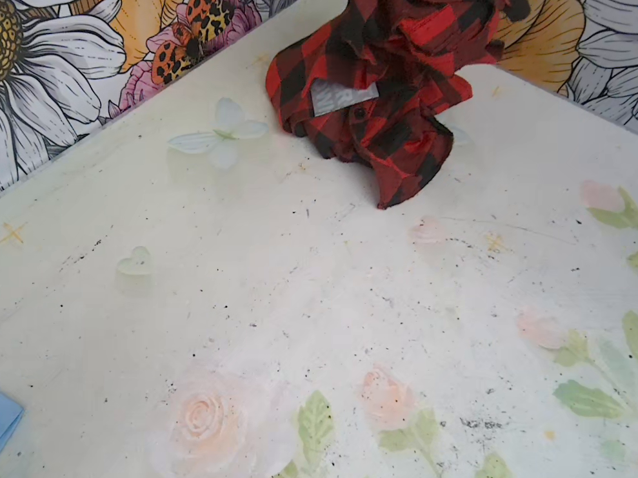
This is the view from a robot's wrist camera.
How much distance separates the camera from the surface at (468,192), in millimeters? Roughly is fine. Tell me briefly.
Looks like 503 mm.
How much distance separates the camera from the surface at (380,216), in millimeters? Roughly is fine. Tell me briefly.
Looks like 472 mm.
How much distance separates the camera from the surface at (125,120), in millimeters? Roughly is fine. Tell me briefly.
Looks like 513 mm.
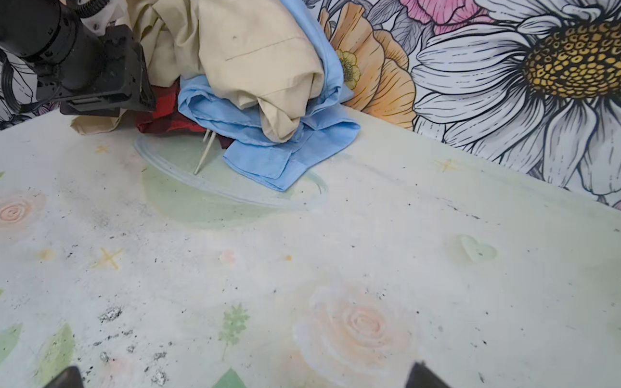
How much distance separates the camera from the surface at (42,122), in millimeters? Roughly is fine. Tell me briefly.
Looks like 421 mm.
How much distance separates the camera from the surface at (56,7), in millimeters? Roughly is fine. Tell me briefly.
Looks like 218 mm.
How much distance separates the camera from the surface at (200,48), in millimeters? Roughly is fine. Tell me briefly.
Looks like 364 mm.
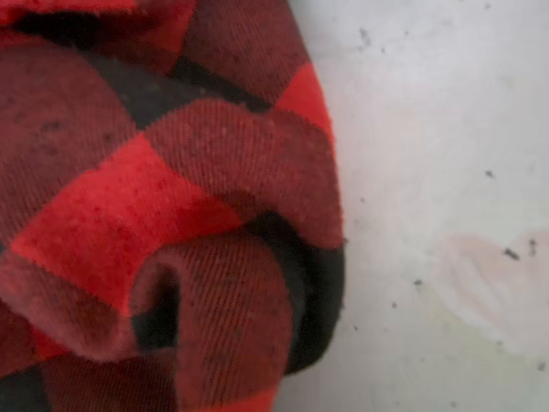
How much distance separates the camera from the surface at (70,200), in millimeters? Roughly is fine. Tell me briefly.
Looks like 61 mm.
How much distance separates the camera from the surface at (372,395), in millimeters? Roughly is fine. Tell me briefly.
Looks like 103 mm.
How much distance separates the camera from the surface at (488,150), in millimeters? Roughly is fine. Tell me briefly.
Looks like 104 mm.
